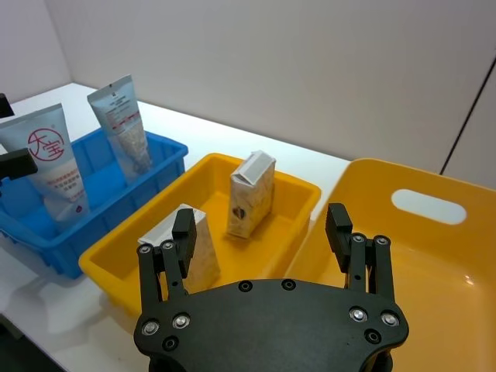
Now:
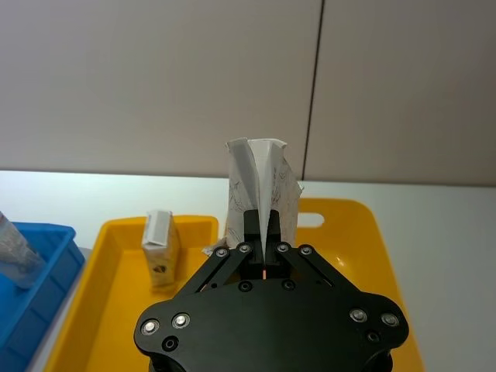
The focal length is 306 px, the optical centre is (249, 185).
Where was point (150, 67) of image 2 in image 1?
[299, 14]
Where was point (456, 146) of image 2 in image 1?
out of view
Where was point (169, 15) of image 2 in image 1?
out of view
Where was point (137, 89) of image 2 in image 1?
[279, 37]
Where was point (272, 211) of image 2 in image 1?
moved
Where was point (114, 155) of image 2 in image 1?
[238, 108]
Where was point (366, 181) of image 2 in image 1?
out of view
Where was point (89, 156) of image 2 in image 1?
[216, 105]
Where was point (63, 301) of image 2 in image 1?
hidden
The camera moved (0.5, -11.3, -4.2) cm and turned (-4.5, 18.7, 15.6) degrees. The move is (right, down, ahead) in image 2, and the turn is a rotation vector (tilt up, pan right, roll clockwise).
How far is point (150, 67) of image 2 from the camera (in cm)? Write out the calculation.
Same point in image 1: (299, 14)
Lens distortion: small
With the camera's turn undone = (299, 14) rotated by (4.5, -18.7, -15.6) degrees = (144, -18)
Disparity in y = -18 - 67 = -85 px
Pixels from centre = -18 - 185 = -203 px
Depth = (focal length * move down - pixels from centre * move ahead) / disparity = (306 * (-11.3) - (-203) * (-4.2)) / (-85) = (-3457.8 - 852.6) / (-85) = -4310.4 / (-85) = 50.7 cm
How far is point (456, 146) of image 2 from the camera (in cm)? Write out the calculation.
Same point in image 1: out of view, so can't triangulate
Depth ~ 55.0 cm
